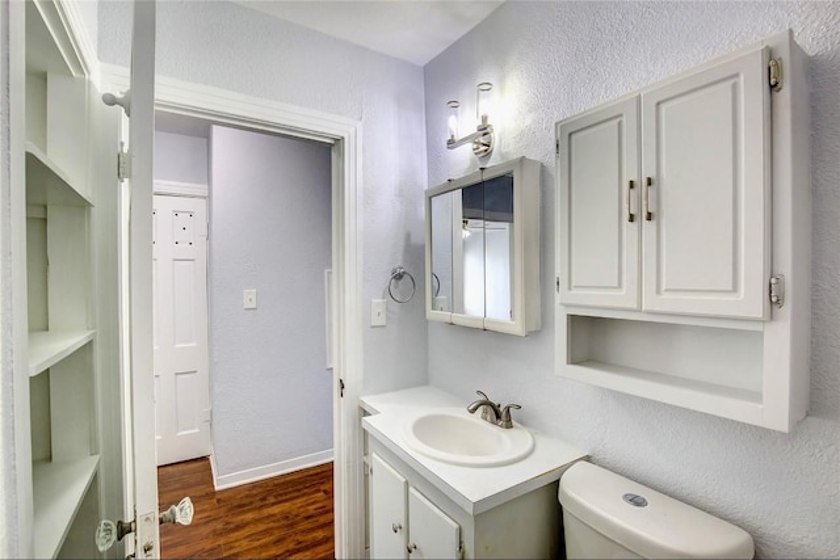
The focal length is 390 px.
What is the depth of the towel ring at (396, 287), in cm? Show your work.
Opposite edges: (401, 266), (401, 303)
Real size: about 18.1 cm
Size in the image = 303 - 266 = 37 px
Distance = focal length * real size / size in the image = 390 * 18.1 / 37 = 190.8 cm
